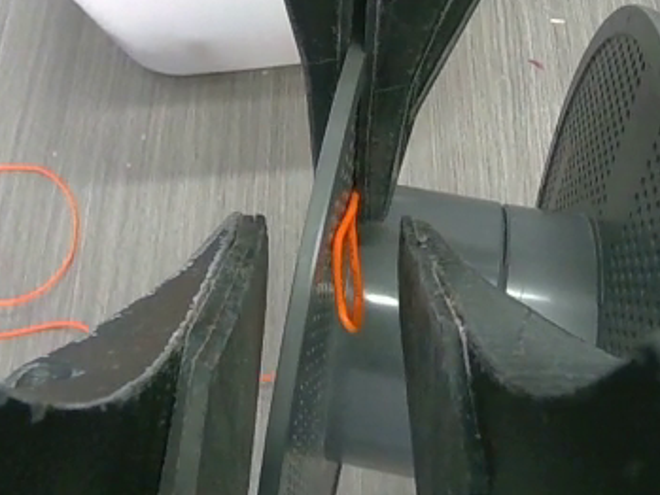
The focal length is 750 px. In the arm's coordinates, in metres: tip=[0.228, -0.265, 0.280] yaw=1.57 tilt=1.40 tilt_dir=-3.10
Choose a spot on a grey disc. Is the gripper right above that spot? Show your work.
Grey disc: at (625, 167)
Going straight down, the gripper lands at: (331, 234)
Offset right in the image: about 0.063 m
Offset up in the image: about 0.023 m
Image right, in the arm's axes = (cos(yaw), sin(yaw)) = (cos(1.57), sin(1.57)) = (0.001, 1.000)
Image up, in the arm's axes = (-sin(yaw), cos(yaw)) = (-1.000, 0.001)
Move = offset right * image right + offset up * image up = 0.063 * (0.001, 1.000) + 0.023 * (-1.000, 0.001) = (-0.023, 0.063) m
Goal = tip + move = (0.228, -0.265) + (-0.023, 0.063) = (0.205, -0.202) m
Distance to move = sqrt((-0.023)^2 + 0.063^2) = 0.067 m
Lined up (within 0.02 m)? 0.067 >= 0.02, so no
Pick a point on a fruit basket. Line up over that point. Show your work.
Fruit basket: at (201, 12)
Going straight down, the gripper lands at: (331, 234)
Offset right in the image: about -0.118 m
Offset up in the image: about 0.216 m
Image right, in the arm's axes = (cos(yaw), sin(yaw)) = (cos(1.57), sin(1.57)) = (0.001, 1.000)
Image up, in the arm's axes = (-sin(yaw), cos(yaw)) = (-1.000, 0.001)
Move = offset right * image right + offset up * image up = -0.118 * (0.001, 1.000) + 0.216 * (-1.000, 0.001) = (-0.216, -0.118) m
Goal = tip + move = (0.228, -0.265) + (-0.216, -0.118) = (0.012, -0.383) m
Distance to move = sqrt((-0.216)^2 + (-0.118)^2) = 0.246 m
Lined up already (within 0.02 m)? 0.246 >= 0.02, so no
